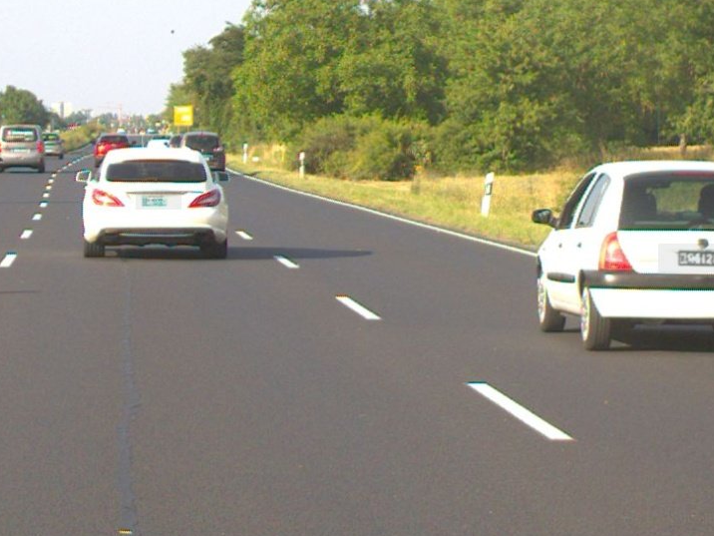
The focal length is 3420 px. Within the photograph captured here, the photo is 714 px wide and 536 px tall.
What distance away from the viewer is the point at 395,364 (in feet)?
77.1

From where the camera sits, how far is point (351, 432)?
1802 cm

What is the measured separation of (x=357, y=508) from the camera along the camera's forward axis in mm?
14401

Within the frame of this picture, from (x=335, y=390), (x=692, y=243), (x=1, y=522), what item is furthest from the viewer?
(x=692, y=243)

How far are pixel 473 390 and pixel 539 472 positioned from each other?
5077 millimetres

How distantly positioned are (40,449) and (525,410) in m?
3.67

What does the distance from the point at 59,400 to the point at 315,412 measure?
159cm

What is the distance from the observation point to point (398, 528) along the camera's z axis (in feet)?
44.5

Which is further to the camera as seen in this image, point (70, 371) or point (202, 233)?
point (202, 233)

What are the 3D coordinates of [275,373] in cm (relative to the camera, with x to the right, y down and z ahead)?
(-53, 69, 2241)

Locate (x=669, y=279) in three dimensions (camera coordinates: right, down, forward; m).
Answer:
(2.18, 0.08, 24.01)

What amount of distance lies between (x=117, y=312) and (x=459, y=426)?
37.0ft

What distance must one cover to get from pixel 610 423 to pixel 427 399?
1846mm

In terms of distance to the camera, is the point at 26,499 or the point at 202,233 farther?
the point at 202,233

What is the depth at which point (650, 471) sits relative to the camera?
15958 mm

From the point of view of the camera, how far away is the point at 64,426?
59.9 ft

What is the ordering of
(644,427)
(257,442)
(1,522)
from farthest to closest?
1. (644,427)
2. (257,442)
3. (1,522)

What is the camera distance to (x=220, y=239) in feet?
140

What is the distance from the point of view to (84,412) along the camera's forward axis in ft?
62.5

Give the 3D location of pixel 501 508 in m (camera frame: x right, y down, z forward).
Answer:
(0.60, 1.01, 14.48)

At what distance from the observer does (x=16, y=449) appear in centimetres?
1689

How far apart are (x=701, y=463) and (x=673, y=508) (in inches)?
96.0

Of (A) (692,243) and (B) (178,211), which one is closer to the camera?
(A) (692,243)
